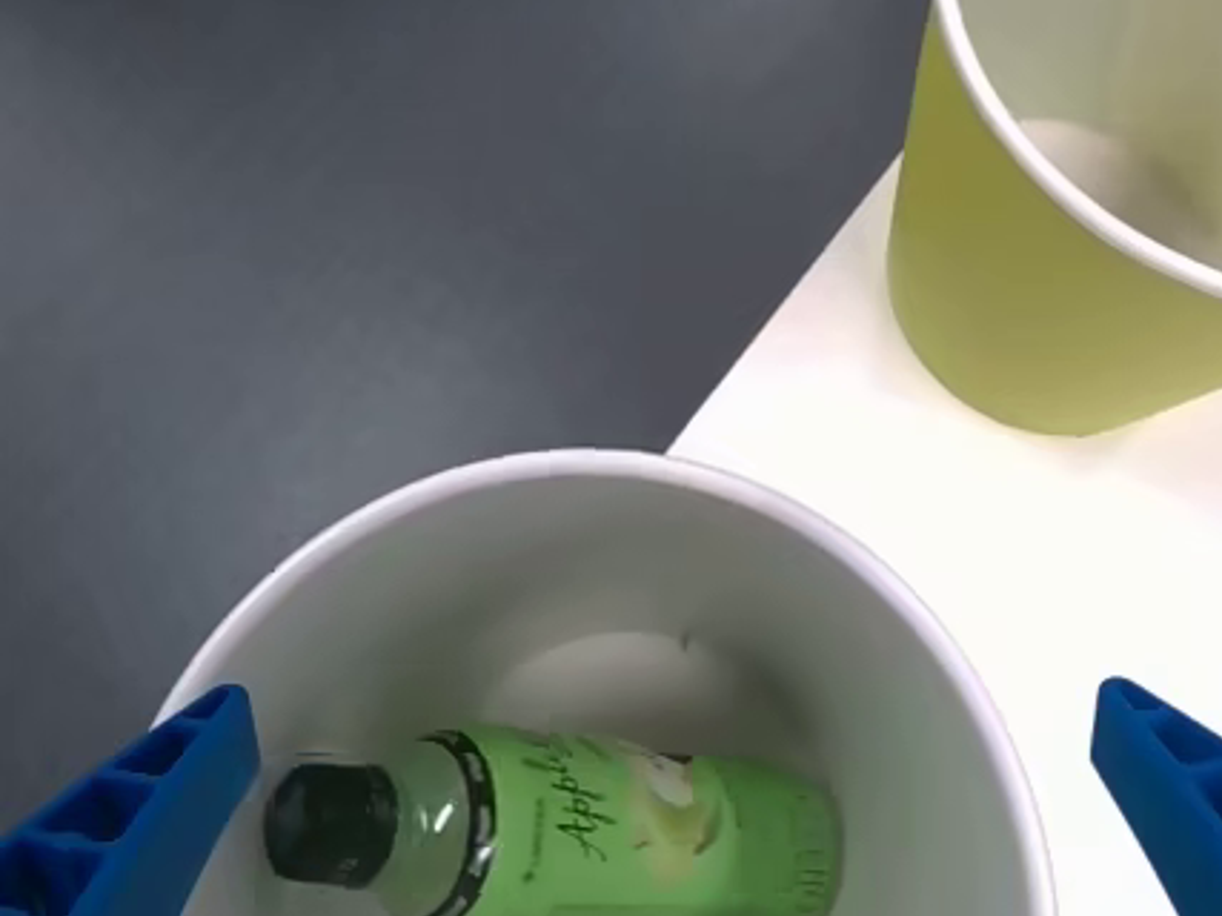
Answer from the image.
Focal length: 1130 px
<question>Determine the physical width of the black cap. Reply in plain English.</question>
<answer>The real width of the black cap is roughly 3.4 cm.</answer>
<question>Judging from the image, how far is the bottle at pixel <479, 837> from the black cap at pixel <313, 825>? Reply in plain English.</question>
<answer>Measured point to point, the bottle at pixel <479, 837> and the black cap at pixel <313, 825> are 4.6 cm apart.</answer>
